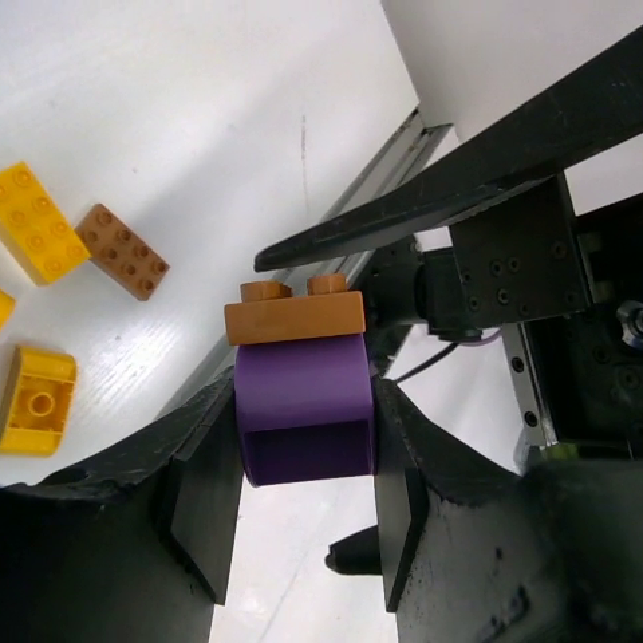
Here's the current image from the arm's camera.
Does reaching the purple brick at (302, 391) with the camera take a longer move than reaching the yellow brick at (11, 200)?
(1) yes
(2) no
2
Which would a vertical shutter slit moving right-to-left across the frame expose last, the purple brick at (302, 391) or the yellow brick at (11, 200)?
(1) the purple brick
(2) the yellow brick
2
If this photo were mirrored left to right, would the yellow brick at (11, 200) end up on the right half?
(1) no
(2) yes
2
